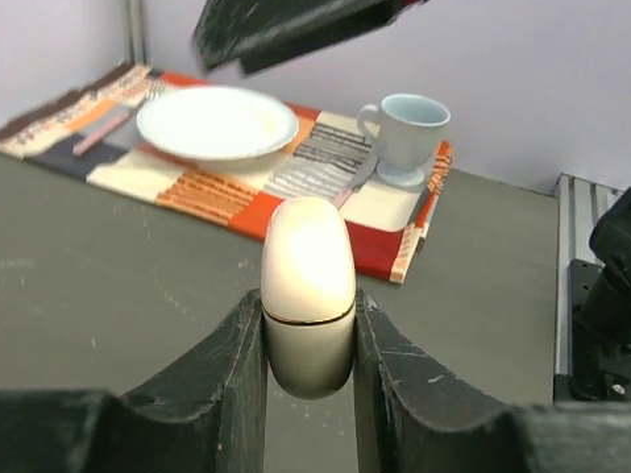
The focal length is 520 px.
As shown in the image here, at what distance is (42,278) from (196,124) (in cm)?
32.0

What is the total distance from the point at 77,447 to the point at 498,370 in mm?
473

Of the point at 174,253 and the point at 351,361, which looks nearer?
the point at 351,361

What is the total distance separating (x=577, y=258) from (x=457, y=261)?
15.3 centimetres

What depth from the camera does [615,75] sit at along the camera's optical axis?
0.666 meters

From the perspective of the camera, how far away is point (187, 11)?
32.55 inches

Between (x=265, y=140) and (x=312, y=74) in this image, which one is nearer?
(x=265, y=140)

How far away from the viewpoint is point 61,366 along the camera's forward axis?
406 millimetres

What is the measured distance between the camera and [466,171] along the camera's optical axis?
73.4 centimetres

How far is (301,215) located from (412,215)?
492mm

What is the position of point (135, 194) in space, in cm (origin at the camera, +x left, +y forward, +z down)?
(20.7, 58.6, -4.8)

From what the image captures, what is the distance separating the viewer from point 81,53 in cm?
78.9

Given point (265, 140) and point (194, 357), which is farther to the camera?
point (265, 140)

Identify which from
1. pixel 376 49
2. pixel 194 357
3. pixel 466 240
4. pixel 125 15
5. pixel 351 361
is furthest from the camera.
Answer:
pixel 125 15

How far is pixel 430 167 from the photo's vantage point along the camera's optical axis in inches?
28.05

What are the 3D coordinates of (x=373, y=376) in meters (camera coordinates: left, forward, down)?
(-0.010, 0.089, 0.024)

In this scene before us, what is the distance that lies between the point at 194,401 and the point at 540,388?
0.448 m

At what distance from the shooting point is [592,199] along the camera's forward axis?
0.718 meters

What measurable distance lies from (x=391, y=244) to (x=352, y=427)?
22.4 centimetres

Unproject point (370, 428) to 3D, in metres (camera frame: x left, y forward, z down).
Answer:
(-0.010, 0.090, 0.034)

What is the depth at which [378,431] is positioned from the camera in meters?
0.079

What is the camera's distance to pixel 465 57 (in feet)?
2.323

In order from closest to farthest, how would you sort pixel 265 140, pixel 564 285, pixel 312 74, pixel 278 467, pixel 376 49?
pixel 278 467 < pixel 564 285 < pixel 265 140 < pixel 376 49 < pixel 312 74
